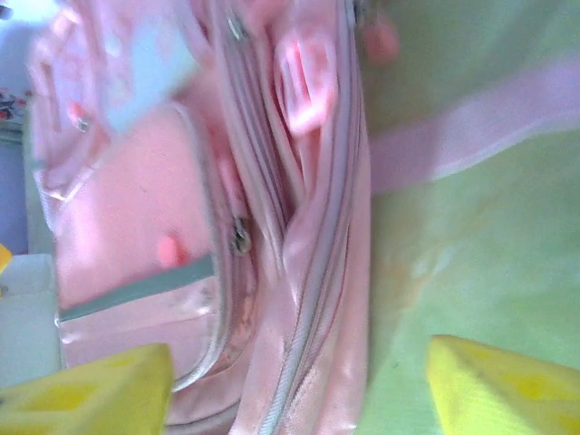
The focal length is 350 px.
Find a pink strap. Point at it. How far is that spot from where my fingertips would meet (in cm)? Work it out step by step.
Where the fingertips would meet: pixel (299, 356), depth ≈ 9.3 cm
Pink strap: pixel (471, 127), depth ≈ 14.3 cm
Ahead = object depth − fingertip depth = 14.3 − 9.3 = 5.0 cm
Right of the fingertips ≈ 7.1 cm
Down from the fingertips ≈ -7.4 cm
Total distance = √(ahead² + right² + down²) = √(5.0² + 7.1² + (-7.4)²) = 11.4 cm
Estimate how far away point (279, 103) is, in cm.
14.5
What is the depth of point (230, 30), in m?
0.152
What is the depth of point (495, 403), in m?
0.063
